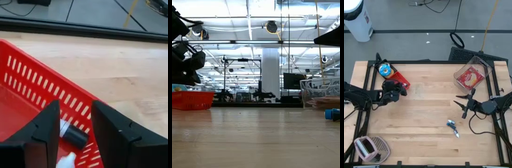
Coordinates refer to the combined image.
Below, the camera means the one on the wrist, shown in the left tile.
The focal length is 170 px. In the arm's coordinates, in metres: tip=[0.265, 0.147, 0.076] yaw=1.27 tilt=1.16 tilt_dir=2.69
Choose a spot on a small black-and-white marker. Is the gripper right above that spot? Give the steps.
Small black-and-white marker: at (71, 134)
Going straight down, the gripper lands at: (41, 153)
Error right in the picture ~ 0.024 m
Error up in the picture ~ 0.015 m
Picture right, in the arm's axes = (cos(yaw), sin(yaw)) = (cos(1.27), sin(1.27)) = (0.296, 0.955)
Picture up, in the arm's axes = (-sin(yaw), cos(yaw)) = (-0.955, 0.296)
Move = error right * picture right + error up * picture up = 0.024 * (0.296, 0.955) + 0.015 * (-0.955, 0.296) = (-0.007, 0.027) m
Goal = tip + move = (0.265, 0.147) + (-0.007, 0.027) = (0.258, 0.174) m
Length of the move = sqrt((-0.007)**2 + 0.027**2) = 0.028 m
Lined up (within 0.02 m)? 0.028 >= 0.02, so no
